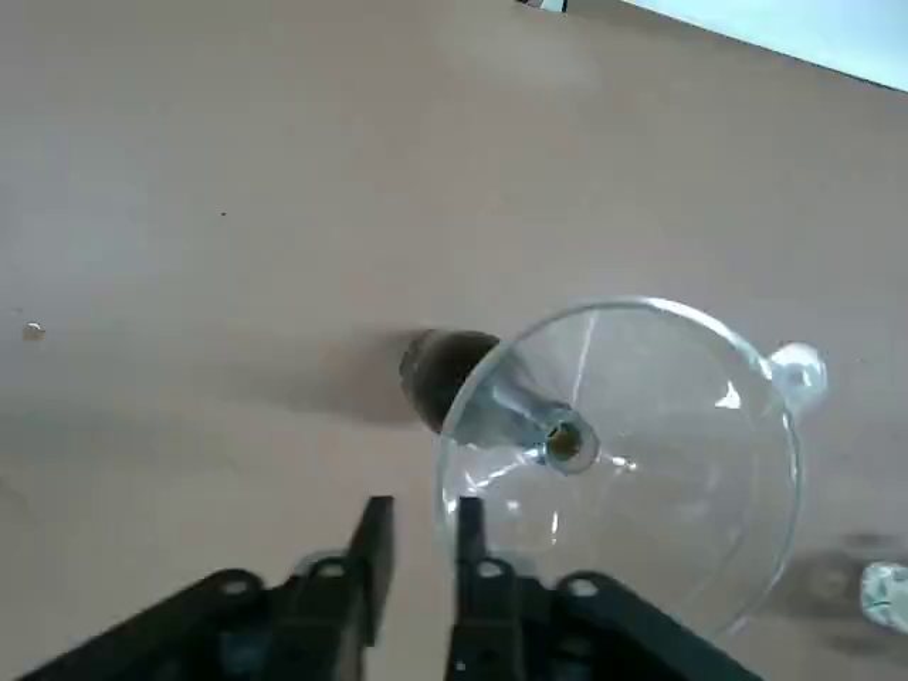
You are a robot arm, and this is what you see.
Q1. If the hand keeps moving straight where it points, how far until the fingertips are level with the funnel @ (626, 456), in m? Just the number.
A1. 0.095

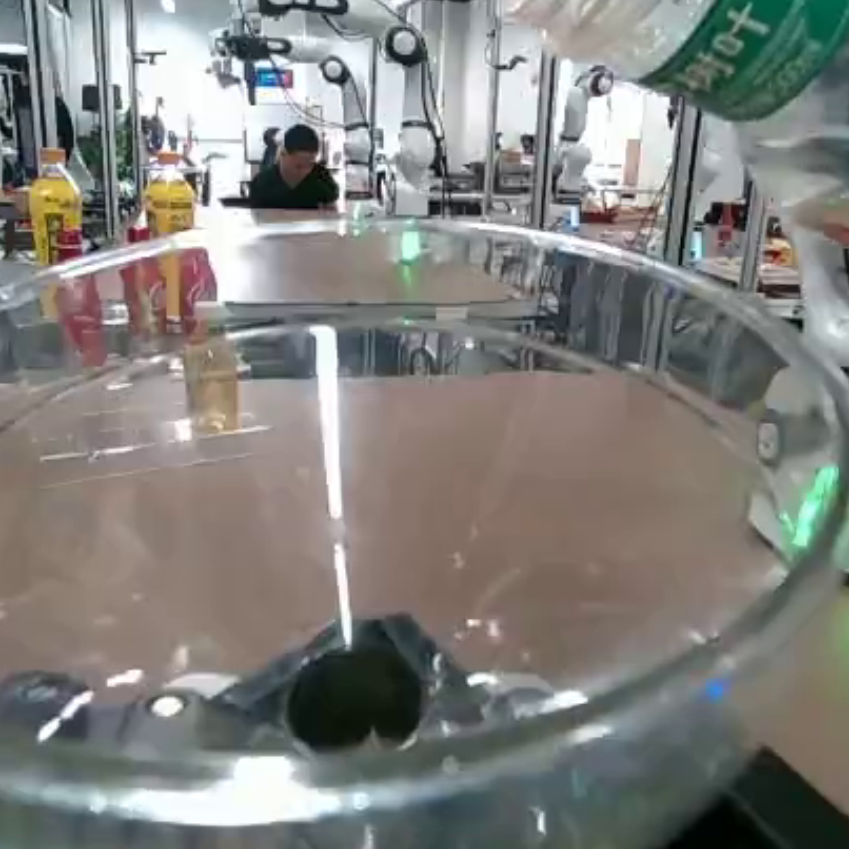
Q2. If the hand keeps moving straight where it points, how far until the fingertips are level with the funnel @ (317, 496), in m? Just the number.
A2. 0.007

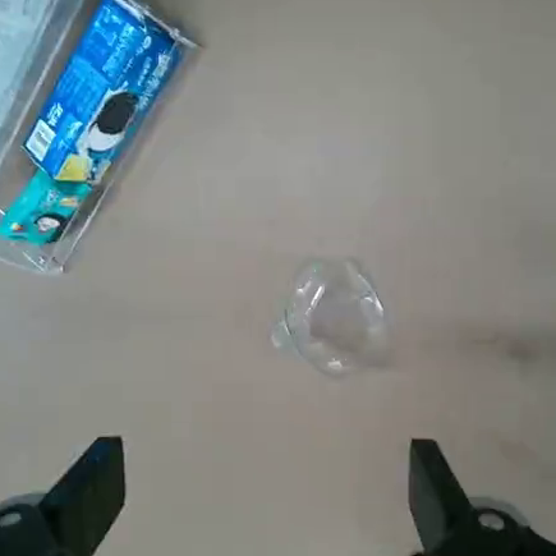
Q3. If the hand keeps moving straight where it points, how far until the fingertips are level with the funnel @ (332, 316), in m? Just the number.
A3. 0.349

